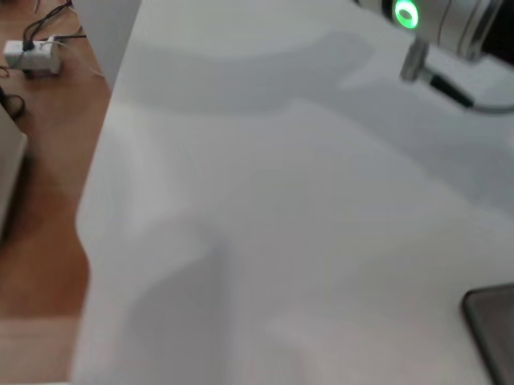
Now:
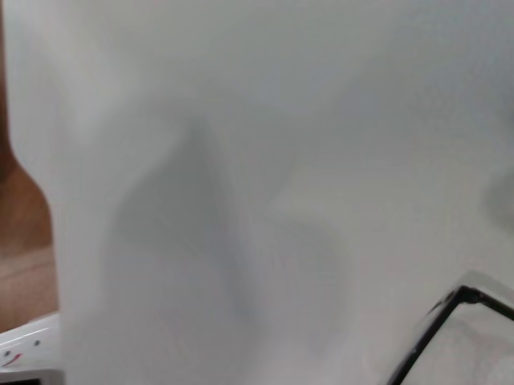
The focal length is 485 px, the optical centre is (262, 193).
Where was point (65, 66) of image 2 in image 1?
[135, 173]
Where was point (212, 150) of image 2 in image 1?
[226, 264]
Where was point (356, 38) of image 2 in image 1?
[353, 216]
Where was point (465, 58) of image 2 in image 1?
[427, 253]
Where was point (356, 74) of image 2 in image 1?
[347, 241]
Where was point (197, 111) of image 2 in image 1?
[223, 233]
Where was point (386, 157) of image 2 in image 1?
[355, 308]
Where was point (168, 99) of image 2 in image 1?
[204, 218]
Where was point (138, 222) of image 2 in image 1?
[152, 304]
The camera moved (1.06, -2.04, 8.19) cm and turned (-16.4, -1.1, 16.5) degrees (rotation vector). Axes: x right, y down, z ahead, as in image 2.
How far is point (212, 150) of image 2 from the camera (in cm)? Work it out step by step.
Same point in image 1: (226, 264)
Lens distortion: small
With the camera's turn undone = (226, 264) rotated by (16.4, 1.1, -16.5) degrees = (237, 132)
Shift in x = 237 − 212 = 25 px
Pixels from centre = 237 − 262 = -25 px
Depth = (focal length × move right − pixels from centre × move ahead) ÷ shift = (485 × 1.06 − (-25) × 8.19) ÷ 25 = (514.1 − (-204.75)) ÷ 25 = 718.85 ÷ 25 = 28.8 cm
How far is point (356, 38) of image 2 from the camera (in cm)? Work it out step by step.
Same point in image 1: (353, 216)
Lens distortion: small
With the camera's turn undone = (353, 216) rotated by (16.4, 1.1, -16.5) degrees = (348, 47)
Shift in y = 47 − 38 = 9 px, too small to triangulate
Estimated depth ≈ 28.1 cm
